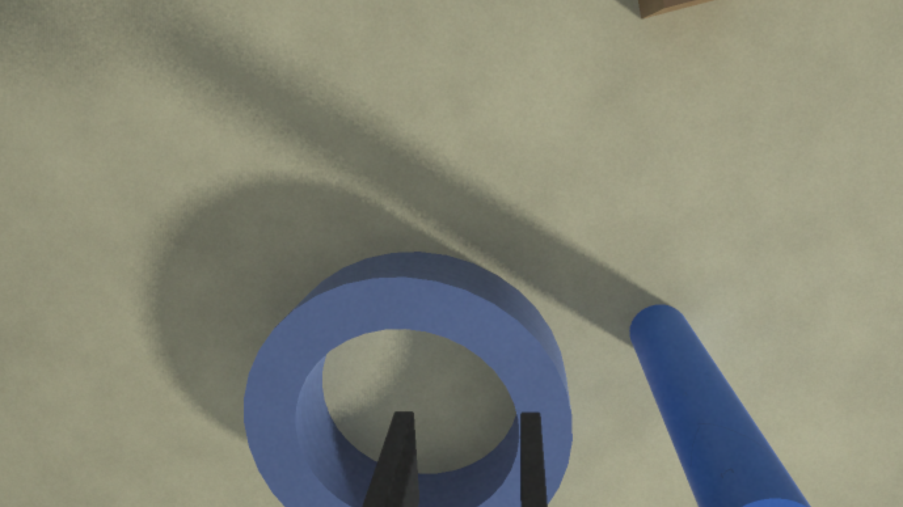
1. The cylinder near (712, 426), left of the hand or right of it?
right
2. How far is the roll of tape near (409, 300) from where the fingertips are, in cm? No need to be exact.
6 cm
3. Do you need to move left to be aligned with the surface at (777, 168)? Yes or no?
no
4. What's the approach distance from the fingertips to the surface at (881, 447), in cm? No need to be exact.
8 cm
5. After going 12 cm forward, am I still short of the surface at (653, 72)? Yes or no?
no
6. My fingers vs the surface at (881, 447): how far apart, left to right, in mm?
right 149 mm
